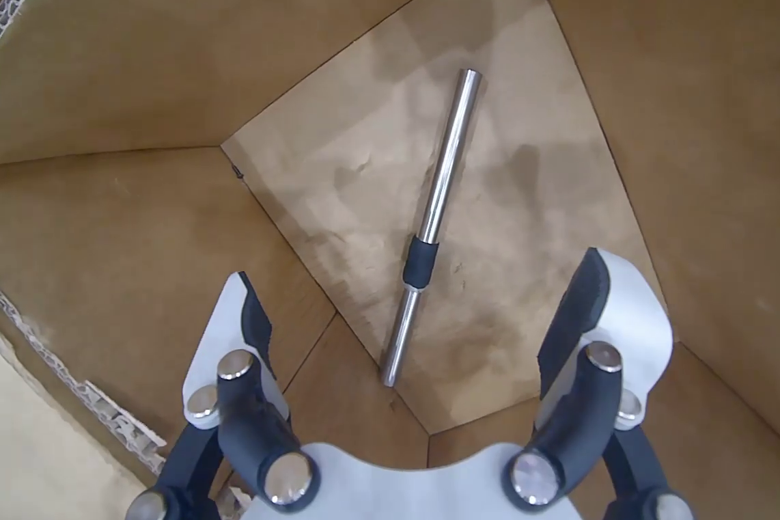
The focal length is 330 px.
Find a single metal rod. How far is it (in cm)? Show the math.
Pixel: (437, 205)
Edge pixels: (388, 387), (469, 69)
Apparent size = sqrt((469 - 388)**2 + (387 - 69)**2) = 328 px
Physical size ~ 23.2 cm
Depth = focal length * physical size / apparent size = 330 * 23.2 / 328 = 23.3 cm
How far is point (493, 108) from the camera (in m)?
0.200
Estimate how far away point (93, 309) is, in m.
0.123
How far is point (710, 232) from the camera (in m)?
0.140
